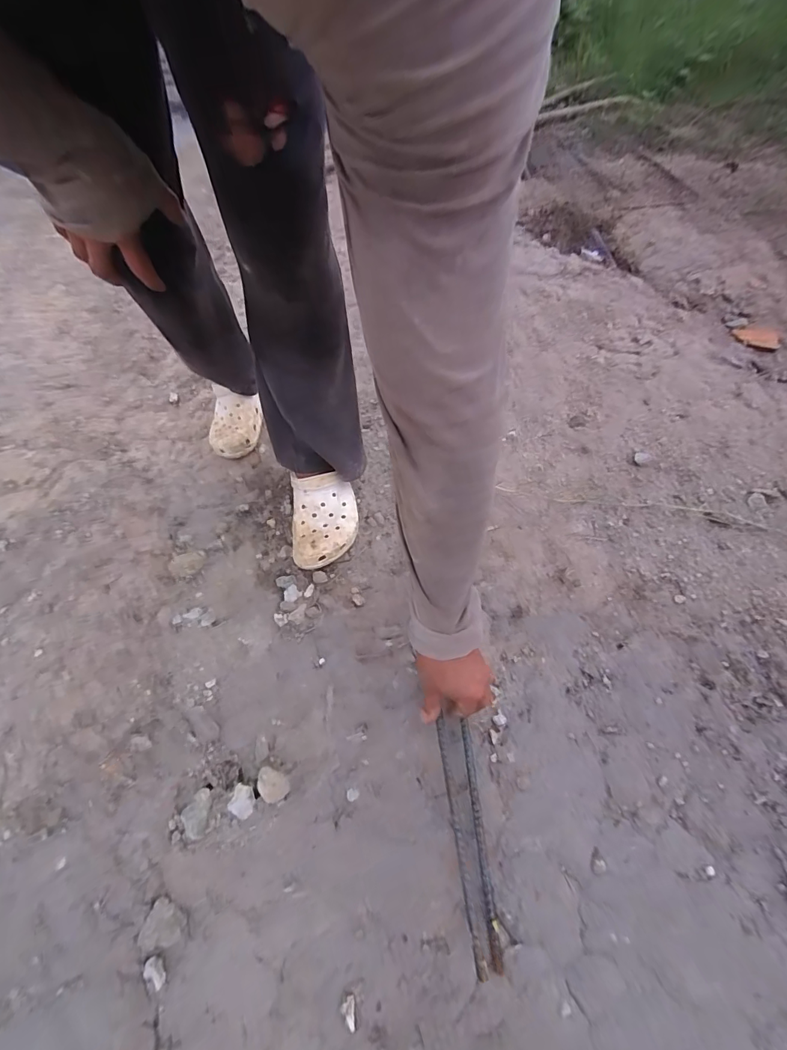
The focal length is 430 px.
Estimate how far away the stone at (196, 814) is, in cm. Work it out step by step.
Opposite edges: (202, 788), (191, 841)
True size ≈ 6.7 cm
Apparent size = sqrt((202 - 191)^2 + (841 - 788)^2) = 54 px
Distance from the camera = focal length * true size / apparent size = 430 * 6.7 / 54 = 53.4 cm
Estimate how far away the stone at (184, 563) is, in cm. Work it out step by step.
Opposite edges: (168, 564), (204, 564)
True size ≈ 6.3 cm
Apparent size = 204 - 168 = 36 px
Distance from the camera = focal length * true size / apparent size = 430 * 6.3 / 36 = 75.2 cm
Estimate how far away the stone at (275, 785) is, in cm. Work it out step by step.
Opposite edges: (269, 766), (269, 804)
True size ≈ 4.9 cm
Apparent size = 804 - 766 = 38 px
Distance from the camera = focal length * true size / apparent size = 430 * 4.9 / 38 = 55.4 cm
